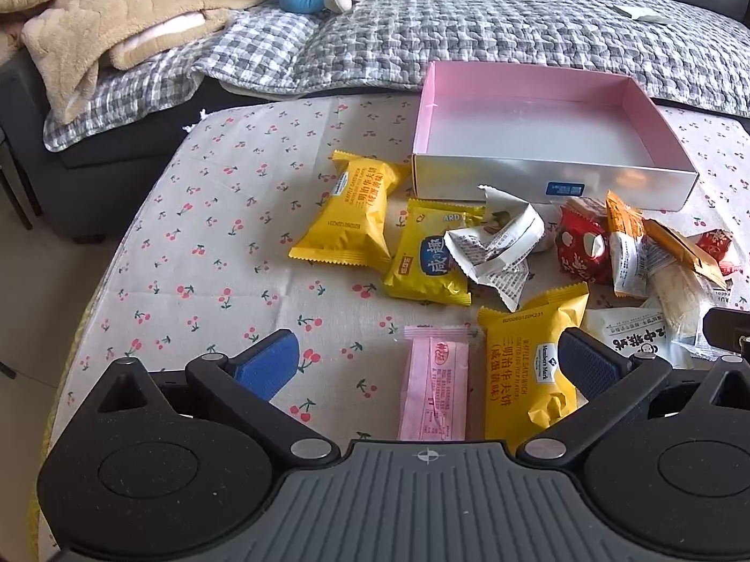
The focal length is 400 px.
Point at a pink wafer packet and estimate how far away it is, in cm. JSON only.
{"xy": [436, 382], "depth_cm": 21.1}
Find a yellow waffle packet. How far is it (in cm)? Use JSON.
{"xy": [528, 374], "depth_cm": 19.4}
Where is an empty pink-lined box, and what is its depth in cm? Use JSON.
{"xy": [536, 133], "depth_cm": 40.9}
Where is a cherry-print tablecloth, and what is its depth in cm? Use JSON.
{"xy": [225, 240], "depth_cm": 32.1}
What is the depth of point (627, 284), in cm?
24.7
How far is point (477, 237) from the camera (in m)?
0.256
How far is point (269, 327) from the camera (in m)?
0.265
